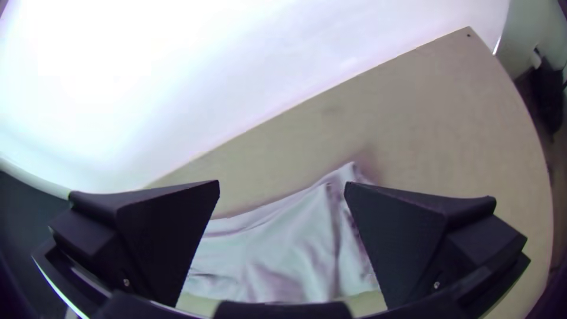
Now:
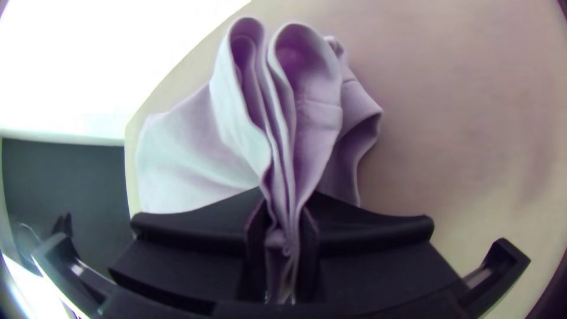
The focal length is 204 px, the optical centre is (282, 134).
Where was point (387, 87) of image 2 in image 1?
[332, 161]
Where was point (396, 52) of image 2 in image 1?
[335, 149]
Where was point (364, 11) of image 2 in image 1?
[324, 134]
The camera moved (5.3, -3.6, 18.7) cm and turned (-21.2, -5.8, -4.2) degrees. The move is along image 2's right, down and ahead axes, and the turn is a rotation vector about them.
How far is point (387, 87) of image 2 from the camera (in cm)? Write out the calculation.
Match in image 1: (332, 161)
Lens distortion: too large to triangulate
Estimated depth ≈ 8.4 cm
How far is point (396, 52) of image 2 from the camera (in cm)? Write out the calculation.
Match in image 1: (335, 149)
Lens distortion: too large to triangulate
Estimated depth ≈ 8.1 cm
